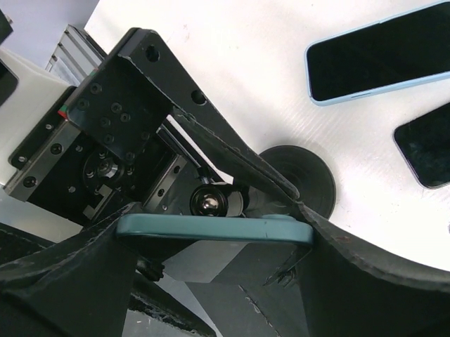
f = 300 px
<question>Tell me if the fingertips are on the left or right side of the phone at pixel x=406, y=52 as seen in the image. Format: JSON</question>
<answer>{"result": "left"}</answer>
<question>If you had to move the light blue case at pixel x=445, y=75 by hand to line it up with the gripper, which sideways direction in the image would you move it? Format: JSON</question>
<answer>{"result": "left"}</answer>
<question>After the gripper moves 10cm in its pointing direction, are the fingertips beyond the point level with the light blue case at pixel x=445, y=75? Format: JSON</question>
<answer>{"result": false}</answer>
